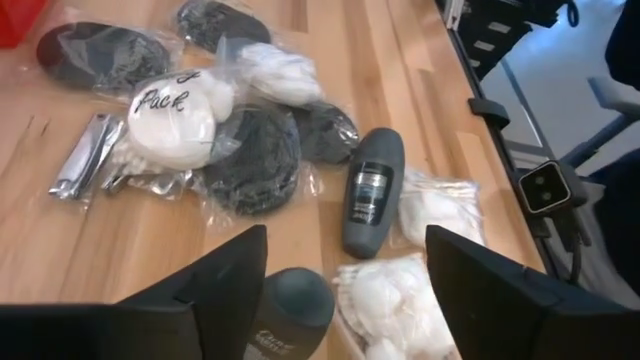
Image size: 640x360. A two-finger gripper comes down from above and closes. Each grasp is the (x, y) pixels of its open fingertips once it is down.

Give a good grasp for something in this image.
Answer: [[331, 183], [400, 202]]

